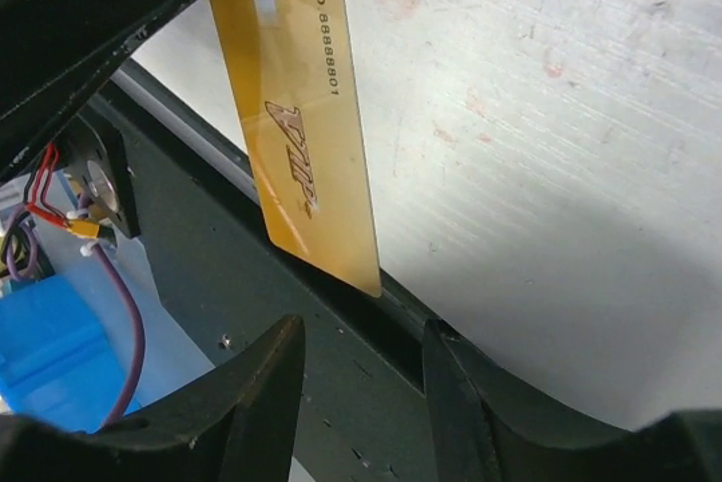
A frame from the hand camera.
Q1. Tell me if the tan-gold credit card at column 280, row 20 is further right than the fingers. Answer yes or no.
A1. no

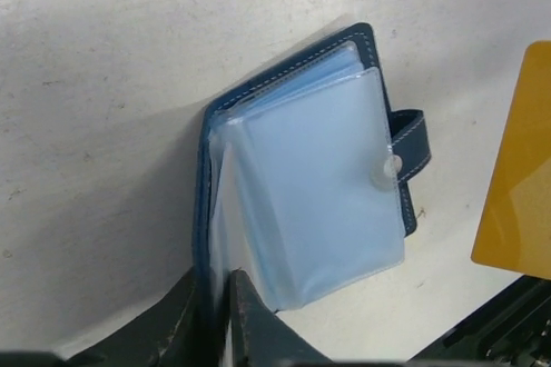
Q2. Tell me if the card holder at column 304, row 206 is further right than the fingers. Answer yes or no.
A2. yes

